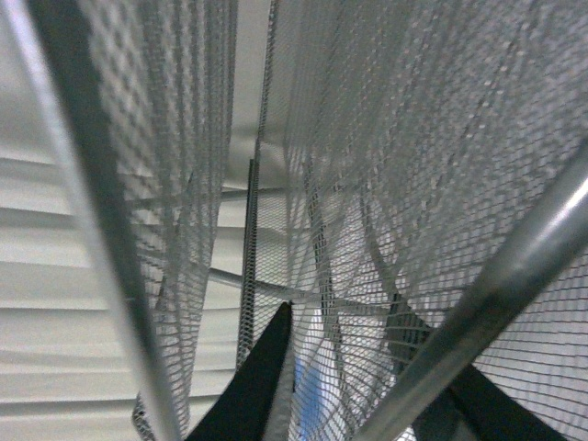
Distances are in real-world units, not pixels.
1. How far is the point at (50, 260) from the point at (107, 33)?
443 millimeters.
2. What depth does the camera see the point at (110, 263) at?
78 millimeters.
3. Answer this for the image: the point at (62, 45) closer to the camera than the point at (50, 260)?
Yep.
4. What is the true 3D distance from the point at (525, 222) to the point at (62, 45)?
90 millimeters.
